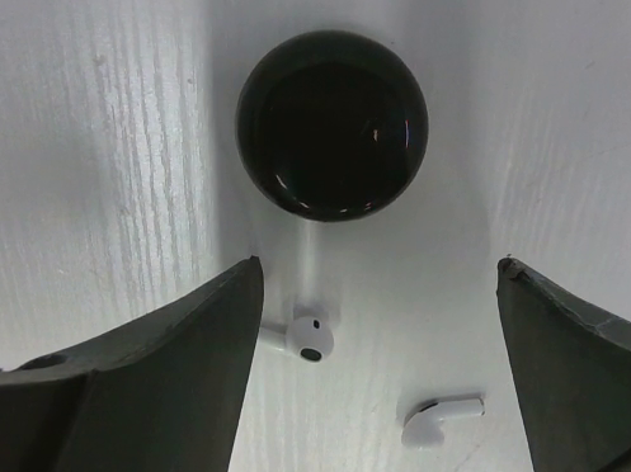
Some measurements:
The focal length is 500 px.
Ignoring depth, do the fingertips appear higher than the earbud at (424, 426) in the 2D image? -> Yes.
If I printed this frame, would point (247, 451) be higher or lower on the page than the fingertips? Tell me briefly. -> In the frame, point (247, 451) appears lower than the fingertips.
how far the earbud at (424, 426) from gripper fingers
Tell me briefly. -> The Euclidean distance from the gripper fingertips to the earbud at (424, 426) is 3 inches.
